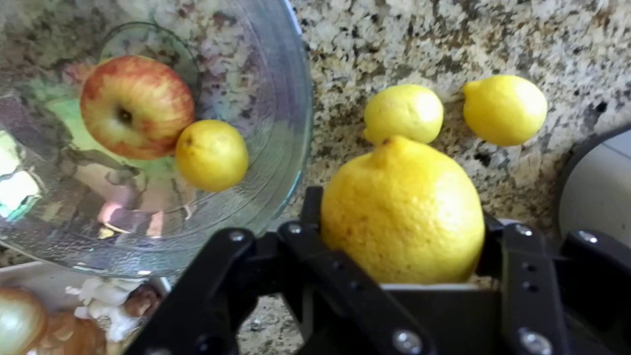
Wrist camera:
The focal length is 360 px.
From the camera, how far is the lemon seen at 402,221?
115 mm.
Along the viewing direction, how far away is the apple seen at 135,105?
263 mm.
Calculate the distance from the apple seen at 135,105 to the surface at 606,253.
278 mm.
